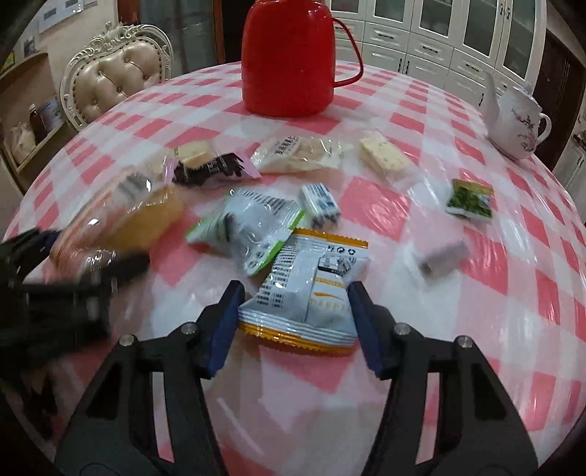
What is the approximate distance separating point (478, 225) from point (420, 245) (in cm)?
8.3

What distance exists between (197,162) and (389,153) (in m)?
0.179

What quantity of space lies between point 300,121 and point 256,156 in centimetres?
10.3

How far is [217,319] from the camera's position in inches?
3.21

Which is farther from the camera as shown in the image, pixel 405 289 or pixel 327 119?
pixel 327 119

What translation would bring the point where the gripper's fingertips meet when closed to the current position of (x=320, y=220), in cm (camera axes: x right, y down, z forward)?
(1.4, -4.2, 1.7)

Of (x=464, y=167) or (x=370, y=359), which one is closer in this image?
(x=370, y=359)

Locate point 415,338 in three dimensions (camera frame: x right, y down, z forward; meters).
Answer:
(0.044, 0.040, 0.067)

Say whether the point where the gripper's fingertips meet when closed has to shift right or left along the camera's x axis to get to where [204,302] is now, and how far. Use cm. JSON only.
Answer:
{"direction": "left", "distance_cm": 5.5}

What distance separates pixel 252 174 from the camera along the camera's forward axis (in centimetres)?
18.5

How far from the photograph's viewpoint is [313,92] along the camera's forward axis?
251mm

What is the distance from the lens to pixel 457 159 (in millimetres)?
232

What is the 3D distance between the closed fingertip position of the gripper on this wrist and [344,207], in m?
0.075

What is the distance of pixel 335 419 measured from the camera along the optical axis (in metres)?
0.080

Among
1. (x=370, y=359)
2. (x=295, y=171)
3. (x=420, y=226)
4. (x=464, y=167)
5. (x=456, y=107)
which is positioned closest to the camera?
(x=370, y=359)

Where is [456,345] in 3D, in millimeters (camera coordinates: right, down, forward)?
(60, 44, 61)

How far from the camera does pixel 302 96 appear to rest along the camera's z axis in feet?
0.823

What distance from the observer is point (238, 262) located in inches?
5.07

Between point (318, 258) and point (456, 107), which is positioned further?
point (456, 107)

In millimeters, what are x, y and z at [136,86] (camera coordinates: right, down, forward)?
(-661, -587, 610)

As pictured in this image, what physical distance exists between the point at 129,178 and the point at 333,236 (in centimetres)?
14.2

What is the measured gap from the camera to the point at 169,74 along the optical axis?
2.318 feet

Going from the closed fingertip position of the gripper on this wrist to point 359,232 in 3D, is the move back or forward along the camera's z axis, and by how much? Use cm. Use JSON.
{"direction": "forward", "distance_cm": 2.5}

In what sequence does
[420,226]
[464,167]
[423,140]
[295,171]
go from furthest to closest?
[423,140], [464,167], [295,171], [420,226]

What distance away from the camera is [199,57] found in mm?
1182

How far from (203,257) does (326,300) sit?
0.086 meters

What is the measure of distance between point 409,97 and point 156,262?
53.4cm
